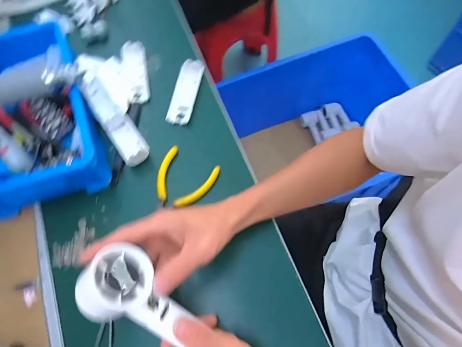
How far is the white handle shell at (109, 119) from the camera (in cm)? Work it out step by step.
Edges: (82, 73), (143, 162)
Real size ≈ 16.1 cm
Apparent size = √((143 − 82)² + (162 − 73)²) = 108 px
Focal length ≈ 290 px
Distance from the camera = focal length × real size ÷ apparent size = 290 × 16.1 ÷ 108 = 43.2 cm
